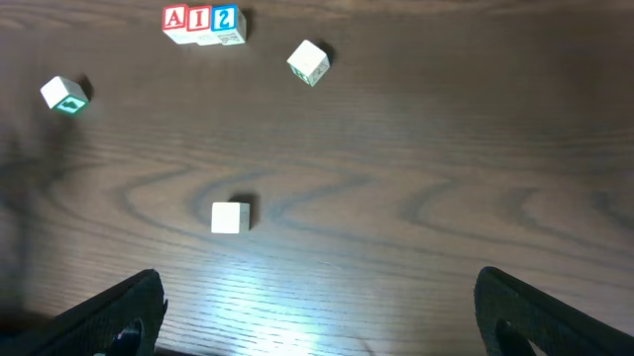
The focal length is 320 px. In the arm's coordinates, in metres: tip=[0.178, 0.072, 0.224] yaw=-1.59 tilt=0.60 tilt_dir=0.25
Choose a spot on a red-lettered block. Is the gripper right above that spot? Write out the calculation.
Red-lettered block: at (172, 26)
Spot straight below the gripper: (355, 245)
Offset right in the picture ≈ -0.199 m
Offset up in the picture ≈ 0.238 m
Picture right, in the arm's axes = (cos(yaw), sin(yaw)) = (cos(-1.59), sin(-1.59)) = (-0.019, -1.000)
Picture up, in the arm's axes = (-sin(yaw), cos(yaw)) = (1.000, -0.019)
Move = offset right × picture right + offset up × picture up = -0.199 × (-0.019, -1.000) + 0.238 × (1.000, -0.019) = (0.242, 0.194) m
New position = tip + move = (0.178, 0.072) + (0.242, 0.194) = (0.420, 0.266) m
Distance to move = √(0.242² + 0.194²) = 0.310 m
Lined up (within 0.02 m)? 0.310 ≥ 0.02, so no
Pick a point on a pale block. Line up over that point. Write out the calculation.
Pale block: at (230, 213)
Spot straight below the gripper: (355, 245)
Offset right in the picture ≈ -0.122 m
Offset up in the picture ≈ 0.031 m
Picture right, in the arm's axes = (cos(yaw), sin(yaw)) = (cos(-1.59), sin(-1.59)) = (-0.019, -1.000)
Picture up, in the arm's axes = (-sin(yaw), cos(yaw)) = (1.000, -0.019)
Move = offset right × picture right + offset up × picture up = -0.122 × (-0.019, -1.000) + 0.031 × (1.000, -0.019) = (0.033, 0.121) m
New position = tip + move = (0.178, 0.072) + (0.033, 0.121) = (0.211, 0.193) m
Distance to move = √(0.033² + 0.121²) = 0.125 m
Lined up to begin with (within 0.02 m)? 0.125 ≥ 0.02, so no
